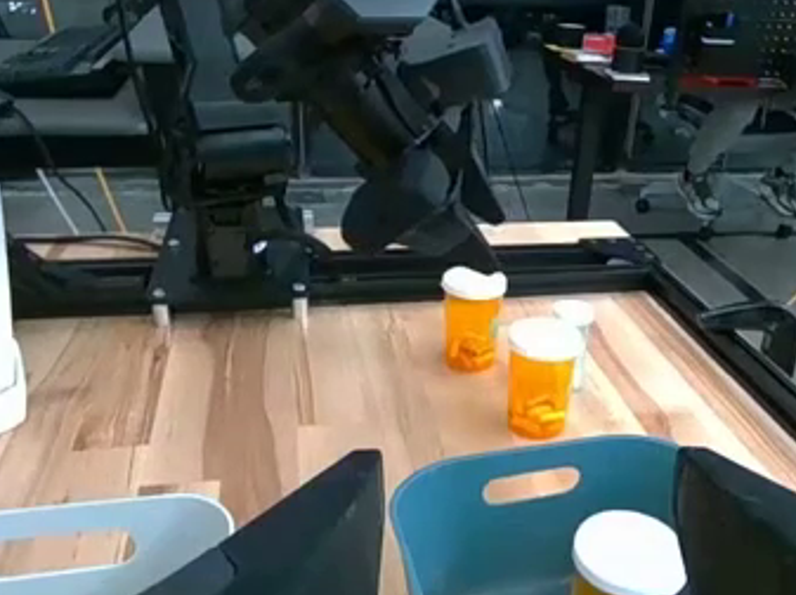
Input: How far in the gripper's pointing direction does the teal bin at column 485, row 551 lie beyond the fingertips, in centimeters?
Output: Approx. 20.3 centimeters
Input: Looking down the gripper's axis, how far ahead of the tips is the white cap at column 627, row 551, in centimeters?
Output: Approx. 16.2 centimeters
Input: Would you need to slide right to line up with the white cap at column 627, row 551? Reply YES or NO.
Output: YES
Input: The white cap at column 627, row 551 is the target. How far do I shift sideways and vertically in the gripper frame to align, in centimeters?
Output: 5.1 centimeters right, 12.7 centimeters down
